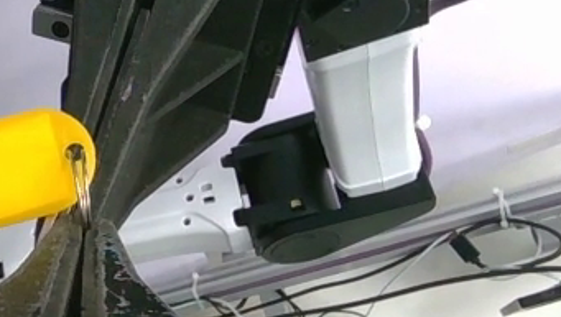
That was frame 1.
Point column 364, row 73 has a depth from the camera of 383 millimeters.
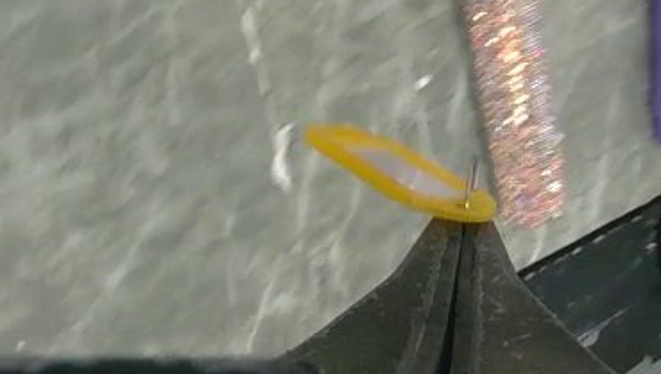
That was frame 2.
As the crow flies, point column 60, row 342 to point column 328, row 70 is 164 millimeters.
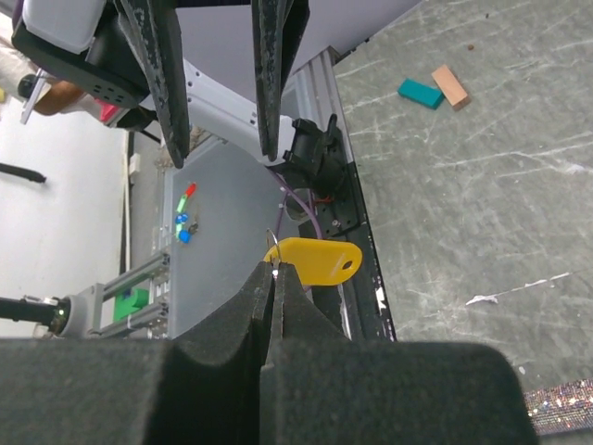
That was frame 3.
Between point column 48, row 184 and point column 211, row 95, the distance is 2519 millimeters.
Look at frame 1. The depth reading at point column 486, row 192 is 871 millimeters.
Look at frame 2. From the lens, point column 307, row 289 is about 404 millimeters away.
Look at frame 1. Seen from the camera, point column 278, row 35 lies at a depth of 203 millimeters.
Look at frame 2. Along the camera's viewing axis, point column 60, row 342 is 356 millimeters out.
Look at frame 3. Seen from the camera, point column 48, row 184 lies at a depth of 2523 millimeters.
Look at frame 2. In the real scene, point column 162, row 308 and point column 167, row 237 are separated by 33 millimeters, point to point.
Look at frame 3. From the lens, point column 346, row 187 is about 658 millimeters away.
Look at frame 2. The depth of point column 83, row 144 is 340 millimeters.
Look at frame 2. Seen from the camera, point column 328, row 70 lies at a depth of 381 millimeters.
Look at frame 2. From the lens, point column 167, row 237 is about 365 millimeters away.
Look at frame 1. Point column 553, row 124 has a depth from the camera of 902 millimeters.
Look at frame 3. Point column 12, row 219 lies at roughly 2270 millimeters from the camera.
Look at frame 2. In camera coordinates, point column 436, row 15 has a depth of 400 millimeters.
